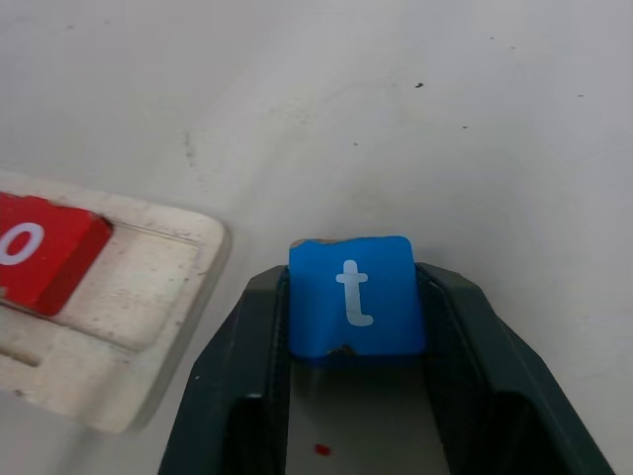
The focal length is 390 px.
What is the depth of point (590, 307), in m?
0.098
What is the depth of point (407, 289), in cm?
8.9
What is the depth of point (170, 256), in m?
0.113
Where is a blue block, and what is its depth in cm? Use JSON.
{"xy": [354, 299], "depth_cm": 8.9}
